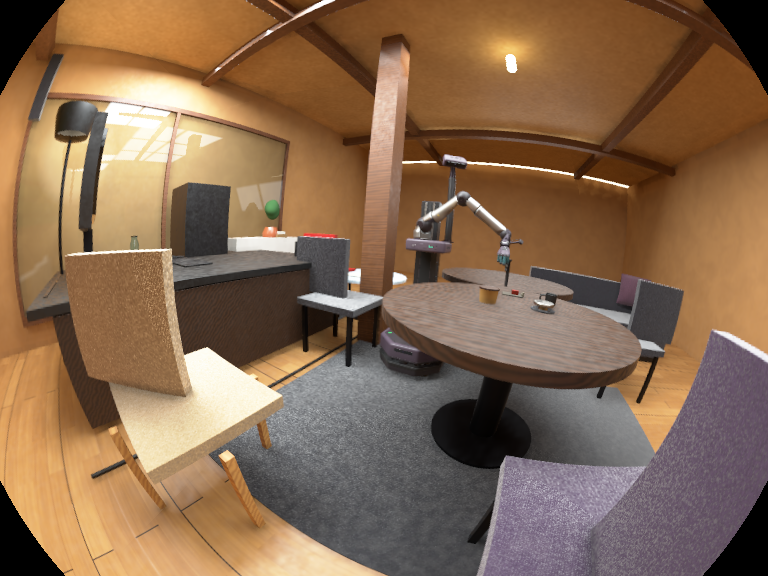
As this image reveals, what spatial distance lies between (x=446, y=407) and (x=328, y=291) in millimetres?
1303

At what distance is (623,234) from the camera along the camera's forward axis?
4.58 metres

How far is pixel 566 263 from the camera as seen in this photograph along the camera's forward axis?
5469 mm

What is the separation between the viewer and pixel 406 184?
7.02 meters

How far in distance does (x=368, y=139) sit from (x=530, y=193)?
4219mm

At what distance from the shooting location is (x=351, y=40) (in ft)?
6.09

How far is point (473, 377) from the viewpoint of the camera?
1847 mm

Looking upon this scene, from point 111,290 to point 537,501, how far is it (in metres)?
1.32

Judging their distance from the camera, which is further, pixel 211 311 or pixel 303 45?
pixel 303 45

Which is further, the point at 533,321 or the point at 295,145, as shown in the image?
the point at 295,145

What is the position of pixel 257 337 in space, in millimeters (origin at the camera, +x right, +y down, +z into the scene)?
(-941, 368, 1746)

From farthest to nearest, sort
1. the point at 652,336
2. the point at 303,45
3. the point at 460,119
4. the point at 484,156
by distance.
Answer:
the point at 484,156
the point at 460,119
the point at 303,45
the point at 652,336

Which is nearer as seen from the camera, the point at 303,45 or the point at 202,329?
the point at 202,329

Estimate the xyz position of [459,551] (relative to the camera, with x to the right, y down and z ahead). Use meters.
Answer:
(0.267, 0.933, 0.545)

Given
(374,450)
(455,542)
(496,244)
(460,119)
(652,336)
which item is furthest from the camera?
(496,244)

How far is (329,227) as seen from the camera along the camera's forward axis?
17.170ft

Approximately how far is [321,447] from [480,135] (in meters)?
4.88

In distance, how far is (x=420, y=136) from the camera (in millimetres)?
4296

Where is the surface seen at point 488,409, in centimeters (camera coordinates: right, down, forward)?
(52.9, 61.5, 113.7)

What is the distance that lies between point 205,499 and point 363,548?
2.144 ft

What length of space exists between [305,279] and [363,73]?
102.21 inches

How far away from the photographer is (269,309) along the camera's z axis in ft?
6.00

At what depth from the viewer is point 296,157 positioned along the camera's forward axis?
3.97m
